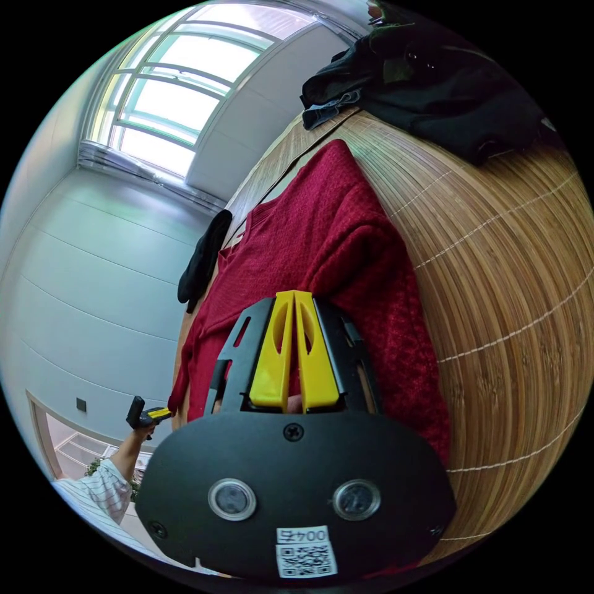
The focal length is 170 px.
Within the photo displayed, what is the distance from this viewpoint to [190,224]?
1.93 m

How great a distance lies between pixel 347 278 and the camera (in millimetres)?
127

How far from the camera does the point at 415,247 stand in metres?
0.11

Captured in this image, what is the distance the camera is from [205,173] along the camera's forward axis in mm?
1634

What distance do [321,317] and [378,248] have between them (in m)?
0.06

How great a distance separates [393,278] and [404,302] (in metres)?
0.02

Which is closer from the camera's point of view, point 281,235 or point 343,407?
point 343,407

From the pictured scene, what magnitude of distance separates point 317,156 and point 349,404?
297mm

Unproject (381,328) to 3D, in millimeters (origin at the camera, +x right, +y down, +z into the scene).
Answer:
(57, 18, 109)

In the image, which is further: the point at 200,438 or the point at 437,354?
the point at 437,354

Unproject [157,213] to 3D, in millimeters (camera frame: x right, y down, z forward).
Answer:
(-1837, -1147, 1620)

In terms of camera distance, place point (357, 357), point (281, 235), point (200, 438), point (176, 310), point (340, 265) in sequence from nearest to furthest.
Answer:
point (200, 438)
point (357, 357)
point (340, 265)
point (281, 235)
point (176, 310)

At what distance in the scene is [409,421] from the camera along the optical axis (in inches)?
3.01

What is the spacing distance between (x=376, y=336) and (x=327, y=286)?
52mm

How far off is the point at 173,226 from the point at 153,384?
1868mm

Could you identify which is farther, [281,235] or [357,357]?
[281,235]

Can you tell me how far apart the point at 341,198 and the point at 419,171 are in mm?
87

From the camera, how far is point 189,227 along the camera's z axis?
1.91 meters

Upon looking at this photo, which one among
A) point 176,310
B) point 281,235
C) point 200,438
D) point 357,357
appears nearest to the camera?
point 200,438

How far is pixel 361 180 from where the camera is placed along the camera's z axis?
5.41 inches

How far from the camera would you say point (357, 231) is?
104 millimetres

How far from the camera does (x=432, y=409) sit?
0.229 ft

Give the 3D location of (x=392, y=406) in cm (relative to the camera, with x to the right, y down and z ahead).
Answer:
(5.9, 6.5, 8.6)
